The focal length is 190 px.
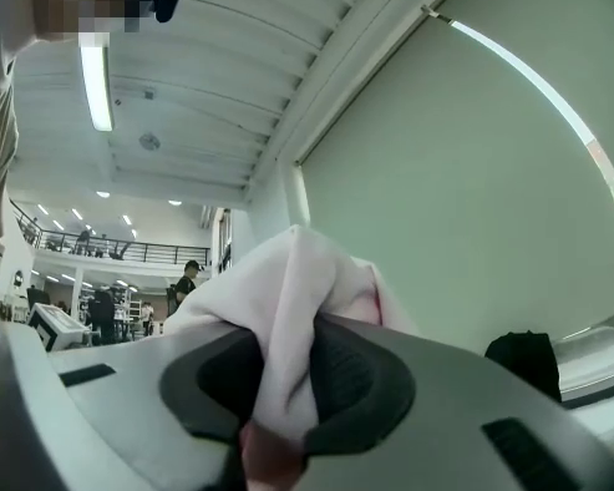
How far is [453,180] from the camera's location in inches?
29.77

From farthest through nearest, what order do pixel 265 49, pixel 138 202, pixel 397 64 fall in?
pixel 138 202, pixel 265 49, pixel 397 64

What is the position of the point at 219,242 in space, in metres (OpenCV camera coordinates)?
(-3.225, -0.059, 6.557)

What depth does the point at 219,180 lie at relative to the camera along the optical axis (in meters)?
2.456

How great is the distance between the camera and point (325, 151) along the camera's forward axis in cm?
158.0

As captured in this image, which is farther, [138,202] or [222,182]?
[138,202]

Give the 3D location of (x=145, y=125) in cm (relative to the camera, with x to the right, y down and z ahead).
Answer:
(-170.2, -121.8, 130.9)

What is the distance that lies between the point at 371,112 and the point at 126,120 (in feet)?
7.782

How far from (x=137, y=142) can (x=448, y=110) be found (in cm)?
285.4

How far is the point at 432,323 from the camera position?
2.780ft

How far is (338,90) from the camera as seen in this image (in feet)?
3.976

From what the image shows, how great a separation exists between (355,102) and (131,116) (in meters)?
2.199

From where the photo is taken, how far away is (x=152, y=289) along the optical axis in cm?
695.2

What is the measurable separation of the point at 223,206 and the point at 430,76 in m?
2.823

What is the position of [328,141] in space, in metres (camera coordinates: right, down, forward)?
(0.207, -0.938, 1.545)

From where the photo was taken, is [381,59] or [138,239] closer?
[381,59]

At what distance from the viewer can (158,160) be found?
1.813 meters

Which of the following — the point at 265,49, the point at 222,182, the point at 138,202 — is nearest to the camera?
the point at 265,49

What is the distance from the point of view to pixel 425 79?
763 millimetres

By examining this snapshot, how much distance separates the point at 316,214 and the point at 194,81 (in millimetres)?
1656

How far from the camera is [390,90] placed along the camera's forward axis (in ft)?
3.187

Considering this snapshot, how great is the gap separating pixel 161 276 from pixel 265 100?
25.139 ft
